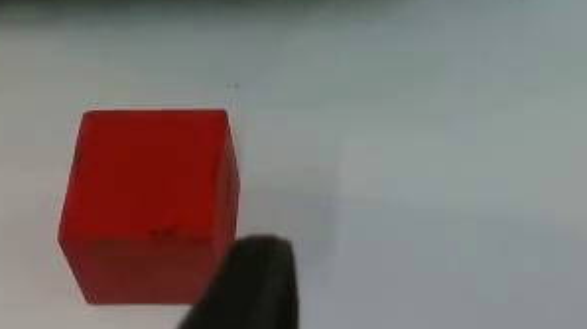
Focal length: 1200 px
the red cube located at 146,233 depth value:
377 mm
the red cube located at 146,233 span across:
59 mm
